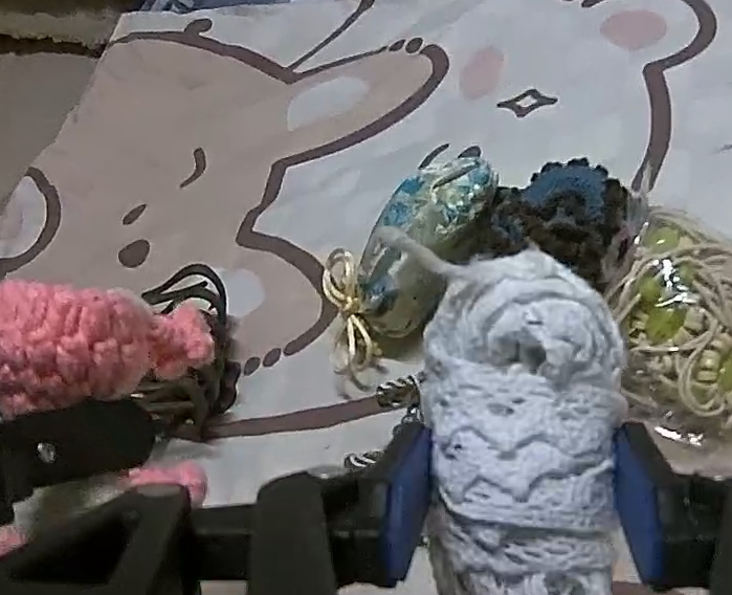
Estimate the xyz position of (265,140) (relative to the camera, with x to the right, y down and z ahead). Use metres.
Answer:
(-0.075, -0.111, 0.556)

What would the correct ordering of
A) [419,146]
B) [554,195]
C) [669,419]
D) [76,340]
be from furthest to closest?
[419,146]
[554,195]
[669,419]
[76,340]

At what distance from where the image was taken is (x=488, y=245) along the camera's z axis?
35.2cm

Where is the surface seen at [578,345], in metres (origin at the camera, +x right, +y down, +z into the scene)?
(0.036, 0.008, 0.130)

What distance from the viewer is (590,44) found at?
48.1 centimetres

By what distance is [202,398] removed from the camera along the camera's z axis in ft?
1.247

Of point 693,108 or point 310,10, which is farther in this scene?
point 310,10

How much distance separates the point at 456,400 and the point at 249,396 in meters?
0.289

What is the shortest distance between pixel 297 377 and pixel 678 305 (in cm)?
19.7

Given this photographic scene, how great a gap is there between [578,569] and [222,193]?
17.83 inches

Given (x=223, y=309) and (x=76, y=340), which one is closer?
(x=76, y=340)

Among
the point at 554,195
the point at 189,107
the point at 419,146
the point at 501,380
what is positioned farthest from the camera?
the point at 189,107

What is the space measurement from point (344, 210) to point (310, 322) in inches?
3.21

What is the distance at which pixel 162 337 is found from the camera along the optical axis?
20.8cm

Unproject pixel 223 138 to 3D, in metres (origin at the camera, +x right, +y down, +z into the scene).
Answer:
(-0.111, -0.118, 0.580)

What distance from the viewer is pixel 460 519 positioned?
126 millimetres

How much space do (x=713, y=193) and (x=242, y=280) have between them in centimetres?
27.7

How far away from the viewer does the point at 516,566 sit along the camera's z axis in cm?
12.3

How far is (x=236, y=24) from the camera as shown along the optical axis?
2.109 ft

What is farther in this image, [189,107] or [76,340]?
[189,107]

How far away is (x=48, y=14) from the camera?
31.70 inches

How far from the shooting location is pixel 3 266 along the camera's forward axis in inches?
22.07

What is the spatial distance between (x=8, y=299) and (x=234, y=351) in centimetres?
24.8
